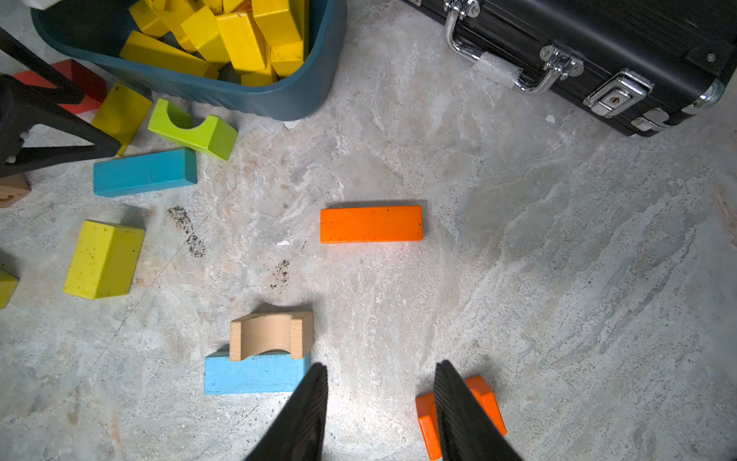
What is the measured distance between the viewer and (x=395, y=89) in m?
0.256

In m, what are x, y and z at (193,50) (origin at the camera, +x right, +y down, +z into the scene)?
(-0.183, -0.169, 0.263)

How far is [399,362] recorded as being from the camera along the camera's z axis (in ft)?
0.746

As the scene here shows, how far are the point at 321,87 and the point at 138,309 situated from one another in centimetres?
25.5

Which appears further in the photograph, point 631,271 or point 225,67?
point 225,67

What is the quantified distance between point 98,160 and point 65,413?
0.218 meters

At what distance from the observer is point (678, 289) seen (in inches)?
8.91

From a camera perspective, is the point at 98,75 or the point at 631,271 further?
the point at 98,75

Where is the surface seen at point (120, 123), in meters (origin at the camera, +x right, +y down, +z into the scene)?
(-0.242, -0.094, 0.248)

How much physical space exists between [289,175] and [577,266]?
0.275 meters

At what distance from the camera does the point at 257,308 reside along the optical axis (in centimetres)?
23.7

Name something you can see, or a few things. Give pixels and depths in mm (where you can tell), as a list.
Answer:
- lime-green arch [193, 131]: 229 mm
- orange arch [488, 403]
- red block [80, 80]: 246 mm
- orange bar [371, 224]: 227 mm
- blue bar [255, 375]: 218 mm
- teal bar [146, 171]: 240 mm

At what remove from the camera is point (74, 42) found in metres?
0.234

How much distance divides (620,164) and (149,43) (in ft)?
1.523

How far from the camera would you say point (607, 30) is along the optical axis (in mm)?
191

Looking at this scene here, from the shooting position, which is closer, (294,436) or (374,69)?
(294,436)

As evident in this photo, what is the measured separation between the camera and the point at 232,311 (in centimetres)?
23.8

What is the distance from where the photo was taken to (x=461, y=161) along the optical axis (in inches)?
9.66
